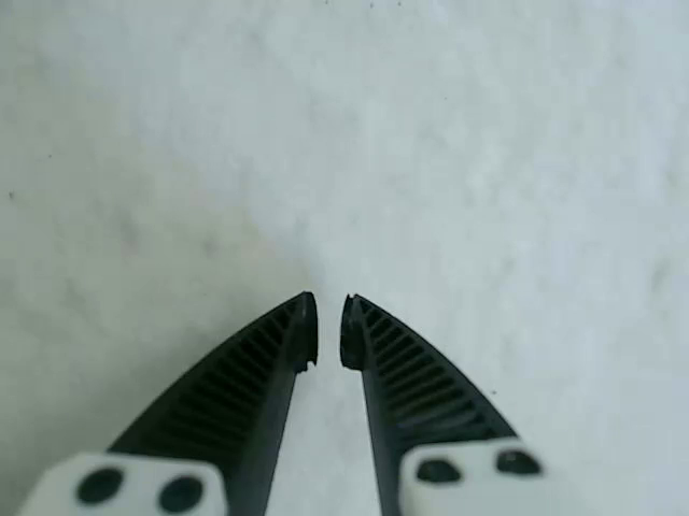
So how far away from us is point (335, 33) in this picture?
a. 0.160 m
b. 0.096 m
a
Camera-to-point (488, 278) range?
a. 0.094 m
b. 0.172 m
b
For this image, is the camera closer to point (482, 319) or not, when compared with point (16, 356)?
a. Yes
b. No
b
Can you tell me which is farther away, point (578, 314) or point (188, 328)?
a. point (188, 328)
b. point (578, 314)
b
